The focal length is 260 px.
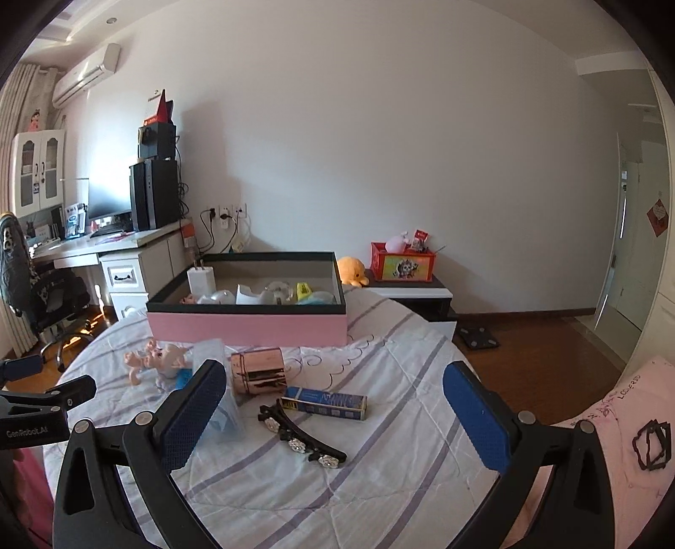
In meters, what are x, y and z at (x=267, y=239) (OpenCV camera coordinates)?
(-0.379, -0.287, 1.459)

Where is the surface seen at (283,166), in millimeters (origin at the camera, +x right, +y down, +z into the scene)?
(-270, -676, 1307)

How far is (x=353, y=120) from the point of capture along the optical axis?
1.219 m

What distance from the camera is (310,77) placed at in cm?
110.7

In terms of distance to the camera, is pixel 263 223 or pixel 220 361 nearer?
pixel 220 361

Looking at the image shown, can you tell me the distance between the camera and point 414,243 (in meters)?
1.413

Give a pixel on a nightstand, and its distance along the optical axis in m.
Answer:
[418, 296], 1.220 m

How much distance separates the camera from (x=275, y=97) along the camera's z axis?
3.757 feet

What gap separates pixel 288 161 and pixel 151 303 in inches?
48.67

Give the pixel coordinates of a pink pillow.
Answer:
(625, 444)

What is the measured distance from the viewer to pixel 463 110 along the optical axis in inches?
46.45

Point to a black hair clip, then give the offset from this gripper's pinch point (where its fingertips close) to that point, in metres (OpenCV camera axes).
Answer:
(302, 437), offset (-0.027, 0.087, 0.062)

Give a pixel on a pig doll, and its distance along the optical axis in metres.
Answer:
[158,359], 0.235 metres

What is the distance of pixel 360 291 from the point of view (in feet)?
1.582

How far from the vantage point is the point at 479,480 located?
0.141 metres

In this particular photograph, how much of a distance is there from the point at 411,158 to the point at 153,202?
1.411 metres

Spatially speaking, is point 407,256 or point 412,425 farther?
point 407,256

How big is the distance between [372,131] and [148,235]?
128.1 cm

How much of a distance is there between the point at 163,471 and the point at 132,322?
1.389ft

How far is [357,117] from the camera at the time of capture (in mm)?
1214

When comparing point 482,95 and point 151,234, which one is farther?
point 482,95

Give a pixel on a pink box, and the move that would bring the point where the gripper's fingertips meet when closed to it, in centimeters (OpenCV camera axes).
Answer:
(249, 327), offset (-10.5, 1.2, 18.2)

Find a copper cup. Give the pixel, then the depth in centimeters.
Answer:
(257,372), 23.3 centimeters
